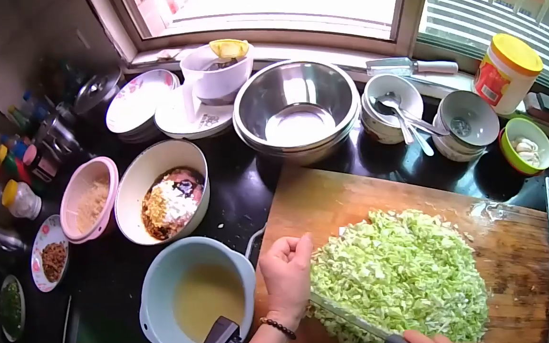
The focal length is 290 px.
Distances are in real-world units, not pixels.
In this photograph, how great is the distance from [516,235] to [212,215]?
0.57 m

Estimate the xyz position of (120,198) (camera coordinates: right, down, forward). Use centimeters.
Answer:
(-30.6, 3.9, 51.6)

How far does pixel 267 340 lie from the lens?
0.925 ft

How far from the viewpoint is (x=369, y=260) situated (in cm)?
40.5

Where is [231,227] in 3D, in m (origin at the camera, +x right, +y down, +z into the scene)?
(-0.081, 0.100, 0.528)

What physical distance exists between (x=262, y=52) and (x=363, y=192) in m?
0.34

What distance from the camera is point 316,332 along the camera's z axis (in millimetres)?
389

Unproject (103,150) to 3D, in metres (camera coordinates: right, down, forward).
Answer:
(-0.536, -0.086, 0.794)

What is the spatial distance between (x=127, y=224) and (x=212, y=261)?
188 millimetres

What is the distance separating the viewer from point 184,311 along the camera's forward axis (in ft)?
1.53

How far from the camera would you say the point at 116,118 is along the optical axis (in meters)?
0.64

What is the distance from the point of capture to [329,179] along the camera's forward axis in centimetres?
51.8

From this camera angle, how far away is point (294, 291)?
0.31m

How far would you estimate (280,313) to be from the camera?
303mm

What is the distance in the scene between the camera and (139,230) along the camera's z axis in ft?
1.72

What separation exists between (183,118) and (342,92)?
0.32 meters
